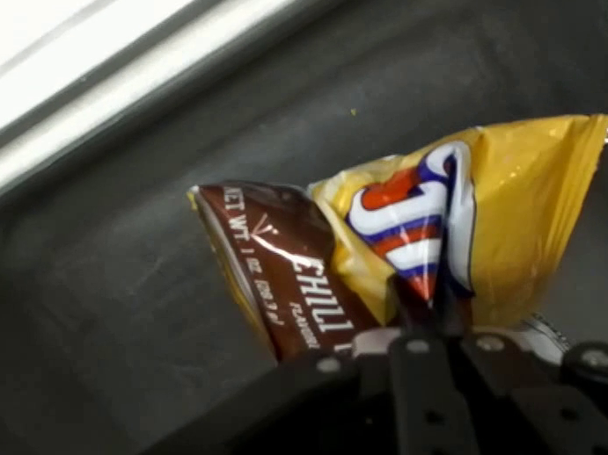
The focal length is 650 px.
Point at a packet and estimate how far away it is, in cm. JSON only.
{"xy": [453, 213], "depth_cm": 14.7}
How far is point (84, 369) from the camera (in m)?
0.43
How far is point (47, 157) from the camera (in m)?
0.28
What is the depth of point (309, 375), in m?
0.12
